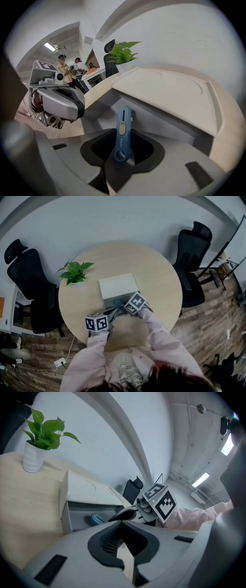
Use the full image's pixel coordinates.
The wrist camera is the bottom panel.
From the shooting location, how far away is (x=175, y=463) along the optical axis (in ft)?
7.026

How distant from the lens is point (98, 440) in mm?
515

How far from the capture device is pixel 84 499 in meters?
0.127

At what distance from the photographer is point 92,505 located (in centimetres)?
17.4

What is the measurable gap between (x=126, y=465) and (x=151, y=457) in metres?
0.567

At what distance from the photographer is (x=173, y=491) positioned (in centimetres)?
313.9

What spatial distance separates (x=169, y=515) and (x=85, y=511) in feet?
0.789

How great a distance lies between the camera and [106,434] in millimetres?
518

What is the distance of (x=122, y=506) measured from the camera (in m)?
0.294

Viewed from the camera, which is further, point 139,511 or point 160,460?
point 160,460

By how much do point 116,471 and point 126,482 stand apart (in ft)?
1.371

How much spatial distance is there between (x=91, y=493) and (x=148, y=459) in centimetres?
118.6

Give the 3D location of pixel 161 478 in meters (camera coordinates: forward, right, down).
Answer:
(1.582, 1.138, -0.350)

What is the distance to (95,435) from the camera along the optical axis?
0.465 metres

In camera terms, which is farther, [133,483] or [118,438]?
[133,483]

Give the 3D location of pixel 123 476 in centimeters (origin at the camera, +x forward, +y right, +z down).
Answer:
(112.5, 1.5, -25.9)

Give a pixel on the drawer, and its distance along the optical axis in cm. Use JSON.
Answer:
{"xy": [74, 512], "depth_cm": 13.7}

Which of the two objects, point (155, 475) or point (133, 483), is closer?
point (133, 483)
